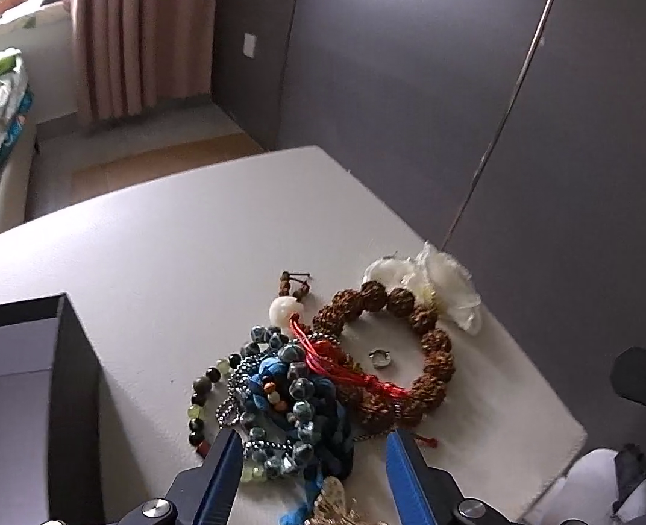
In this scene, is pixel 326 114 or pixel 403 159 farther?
pixel 326 114

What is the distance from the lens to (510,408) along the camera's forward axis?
0.191 metres

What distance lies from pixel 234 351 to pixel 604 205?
51.8 cm

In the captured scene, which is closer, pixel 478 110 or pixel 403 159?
pixel 478 110

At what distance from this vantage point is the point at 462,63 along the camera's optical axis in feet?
1.830

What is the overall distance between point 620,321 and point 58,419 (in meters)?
0.624

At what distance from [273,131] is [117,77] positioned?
0.722 meters

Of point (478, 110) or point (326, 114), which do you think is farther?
point (326, 114)

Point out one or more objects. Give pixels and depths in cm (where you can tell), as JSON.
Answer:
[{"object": "white table", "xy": [140, 260], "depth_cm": 23.4}, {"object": "thin silver ball chain", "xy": [231, 404]}]

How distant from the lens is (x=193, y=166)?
1169 millimetres

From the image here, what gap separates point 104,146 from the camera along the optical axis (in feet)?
4.060

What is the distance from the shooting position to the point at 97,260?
0.227 metres

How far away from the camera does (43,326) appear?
0.458ft

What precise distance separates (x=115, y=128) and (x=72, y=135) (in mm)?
204

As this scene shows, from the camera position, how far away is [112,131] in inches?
52.59

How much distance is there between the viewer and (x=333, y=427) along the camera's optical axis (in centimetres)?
15.5

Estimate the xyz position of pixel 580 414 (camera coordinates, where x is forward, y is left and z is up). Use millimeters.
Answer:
(486, -448, -233)

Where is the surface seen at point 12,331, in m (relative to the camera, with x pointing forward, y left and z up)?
(0.134, 0.153, -0.024)
